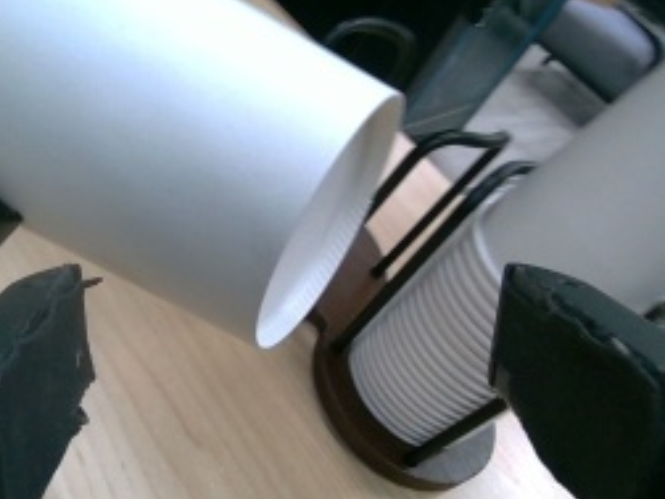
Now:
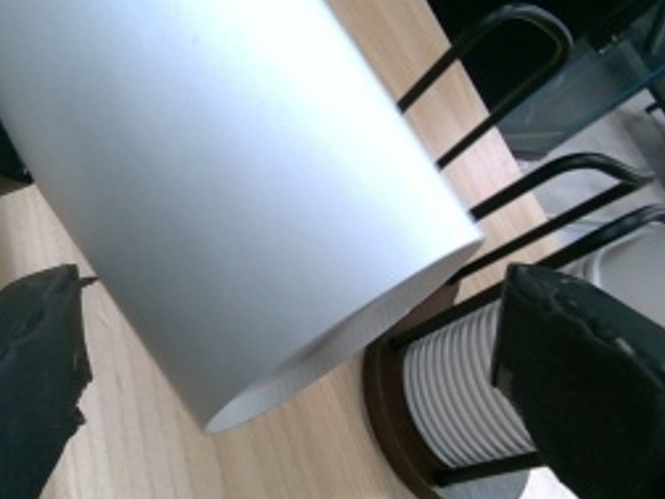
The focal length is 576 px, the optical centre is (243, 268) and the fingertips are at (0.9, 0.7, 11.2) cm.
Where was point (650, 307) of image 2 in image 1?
[528, 252]
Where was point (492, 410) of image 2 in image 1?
[440, 377]
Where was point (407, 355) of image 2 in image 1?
[351, 352]
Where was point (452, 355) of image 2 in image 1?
[393, 336]
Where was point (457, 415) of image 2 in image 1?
[409, 392]
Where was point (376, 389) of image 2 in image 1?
[329, 393]
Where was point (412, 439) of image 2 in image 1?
[374, 429]
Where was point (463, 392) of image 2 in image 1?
[409, 368]
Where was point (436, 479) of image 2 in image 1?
[406, 461]
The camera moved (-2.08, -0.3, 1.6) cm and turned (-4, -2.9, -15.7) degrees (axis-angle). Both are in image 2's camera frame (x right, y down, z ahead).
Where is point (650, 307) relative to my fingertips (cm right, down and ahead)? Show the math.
In image 1: (528, 252)
Lens distortion: small
With the camera's turn undone = (528, 252) rotated by (4, 2.9, 15.7) degrees = (564, 295)
Shift in x = 564 − 650 = -86 px
Pixels from centre = 564 − 243 = 321 px
Depth = (focal length × move right − pixels from centre × move ahead) ÷ shift = (576 × (-2.08) − 321 × 1.6) ÷ (-86) = (-1198.08 − 513.6) ÷ (-86) = -1711.68 ÷ (-86) = 19.9 cm
Right of the camera = (x − centre x) × depth ÷ focal length = (650 − 243) × 19.9 ÷ 576 = 14.1 cm
Down from the camera = (y − centre y) × depth ÷ focal length = (307 − 268) × 19.9 ÷ 576 = 1.3 cm
From the fingertips = (right, down, depth) − fingertips = (14.1, 1.3, 19.9) − (0.9, 0.7, 11.2) = (13.2, 0.6, 8.7) cm
Is that point where the fingertips would close? no
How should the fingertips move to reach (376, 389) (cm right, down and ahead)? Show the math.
In image 1: (329, 393)
Lens distortion: small
With the camera's turn undone = (329, 393) rotated by (4, 2.9, 15.7) degrees = (326, 375)
Shift in x = 326 − 376 = -50 px
Pixels from centre = 326 − 243 = 83 px
Depth = (focal length × move right − pixels from centre × move ahead) ÷ shift = (576 × (-2.08) − 83 × 1.6) ÷ (-50) = (-1198.08 − 132.8) ÷ (-50) = -1330.88 ÷ (-50) = 26.6 cm
Right of the camera = (x − centre x) × depth ÷ focal length = (376 − 243) × 26.6 ÷ 576 = 6.1 cm
Down from the camera = (y − centre y) × depth ÷ focal length = (389 − 268) × 26.6 ÷ 576 = 5.6 cm
From the fingertips = (right, down, depth) − fingertips = (6.1, 5.6, 26.6) − (0.9, 0.7, 11.2) = (5.2, 4.9, 15.4) cm
Is that point where the fingertips would close? no
